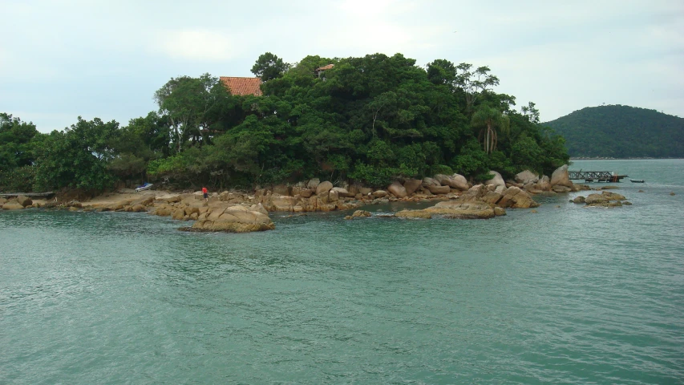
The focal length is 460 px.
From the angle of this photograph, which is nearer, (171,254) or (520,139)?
(171,254)

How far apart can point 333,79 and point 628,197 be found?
2827cm

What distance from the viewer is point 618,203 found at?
34656mm

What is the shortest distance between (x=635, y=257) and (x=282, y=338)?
15386 millimetres

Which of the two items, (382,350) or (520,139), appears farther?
(520,139)

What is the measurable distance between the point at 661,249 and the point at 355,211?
1860 centimetres

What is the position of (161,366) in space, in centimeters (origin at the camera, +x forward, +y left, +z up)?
(1030, 402, -386)

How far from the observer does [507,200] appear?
34.4 m

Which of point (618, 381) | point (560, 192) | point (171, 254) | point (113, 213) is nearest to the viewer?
point (618, 381)

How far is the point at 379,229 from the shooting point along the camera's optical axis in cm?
2636

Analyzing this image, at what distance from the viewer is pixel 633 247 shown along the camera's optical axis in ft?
67.5

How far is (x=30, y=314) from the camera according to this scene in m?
13.6

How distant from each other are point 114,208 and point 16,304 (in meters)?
23.2

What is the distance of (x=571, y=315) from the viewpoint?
12.7 m

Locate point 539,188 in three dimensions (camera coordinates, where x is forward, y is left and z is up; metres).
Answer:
(48.59, -20.71, 0.38)

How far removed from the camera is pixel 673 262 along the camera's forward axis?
708 inches

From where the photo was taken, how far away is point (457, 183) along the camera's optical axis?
147ft

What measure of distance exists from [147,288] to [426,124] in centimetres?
3725

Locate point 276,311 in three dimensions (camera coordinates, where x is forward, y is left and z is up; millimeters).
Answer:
(13406, 1904, -3449)

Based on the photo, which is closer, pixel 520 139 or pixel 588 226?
pixel 588 226

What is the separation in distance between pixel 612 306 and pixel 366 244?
37.3ft

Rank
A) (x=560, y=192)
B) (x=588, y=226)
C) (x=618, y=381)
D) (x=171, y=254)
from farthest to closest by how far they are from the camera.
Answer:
(x=560, y=192) → (x=588, y=226) → (x=171, y=254) → (x=618, y=381)

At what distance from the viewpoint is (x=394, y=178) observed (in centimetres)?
4297
